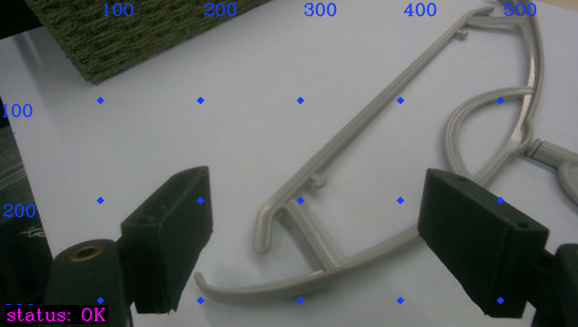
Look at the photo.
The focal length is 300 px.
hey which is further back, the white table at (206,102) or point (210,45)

point (210,45)

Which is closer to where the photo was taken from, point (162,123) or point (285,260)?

point (285,260)

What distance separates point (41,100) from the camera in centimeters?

29.0cm

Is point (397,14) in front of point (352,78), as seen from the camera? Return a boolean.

false

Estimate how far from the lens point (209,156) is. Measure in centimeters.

22.8cm

